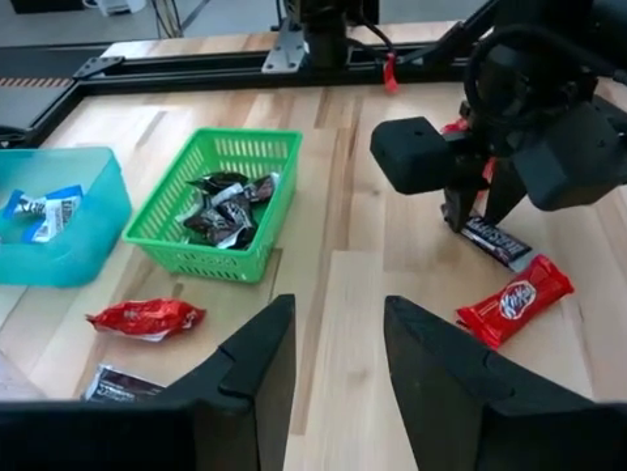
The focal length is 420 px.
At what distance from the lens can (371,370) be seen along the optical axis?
0.291 m

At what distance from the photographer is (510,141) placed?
0.897ft

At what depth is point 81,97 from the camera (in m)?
0.608

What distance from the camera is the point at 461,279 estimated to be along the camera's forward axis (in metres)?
0.334

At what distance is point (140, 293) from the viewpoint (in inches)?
14.13

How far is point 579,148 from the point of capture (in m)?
0.243

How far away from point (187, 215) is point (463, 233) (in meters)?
0.245

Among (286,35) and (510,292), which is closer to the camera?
(510,292)

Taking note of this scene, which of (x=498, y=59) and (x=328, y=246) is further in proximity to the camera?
(x=328, y=246)

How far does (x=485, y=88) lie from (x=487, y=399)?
0.840 ft

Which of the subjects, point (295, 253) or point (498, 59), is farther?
point (295, 253)

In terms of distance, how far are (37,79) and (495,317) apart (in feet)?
10.973

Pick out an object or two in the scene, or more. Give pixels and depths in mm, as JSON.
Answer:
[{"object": "red bar", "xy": [514, 300], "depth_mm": 301}]

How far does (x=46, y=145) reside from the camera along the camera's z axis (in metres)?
0.536

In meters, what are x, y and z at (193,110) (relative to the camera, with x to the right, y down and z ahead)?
(-0.158, -0.164, 0.553)

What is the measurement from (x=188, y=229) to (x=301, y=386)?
0.600 ft

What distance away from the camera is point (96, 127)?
1.813 feet

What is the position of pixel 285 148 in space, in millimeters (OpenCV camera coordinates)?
(-27, -83, 406)
